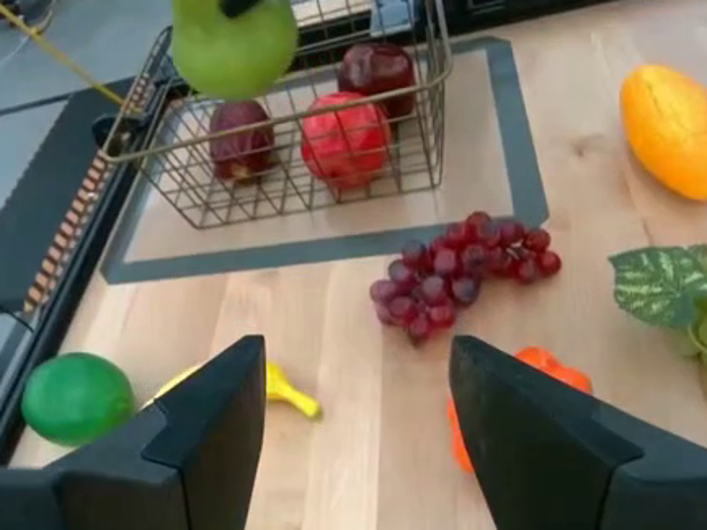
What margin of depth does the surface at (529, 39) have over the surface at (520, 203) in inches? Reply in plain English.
About 5.3in further away.

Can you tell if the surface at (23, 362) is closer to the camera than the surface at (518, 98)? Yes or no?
yes

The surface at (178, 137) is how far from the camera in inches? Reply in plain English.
Depth: 24.5in.

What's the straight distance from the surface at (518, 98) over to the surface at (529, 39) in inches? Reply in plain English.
That's roughly 3.9in.

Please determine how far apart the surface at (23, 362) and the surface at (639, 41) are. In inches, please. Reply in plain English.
Close to 25.0in.

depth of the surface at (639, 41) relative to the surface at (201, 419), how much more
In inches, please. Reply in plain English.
Something like 17.9in.

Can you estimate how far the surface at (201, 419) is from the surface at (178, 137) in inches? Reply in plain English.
approx 24.1in

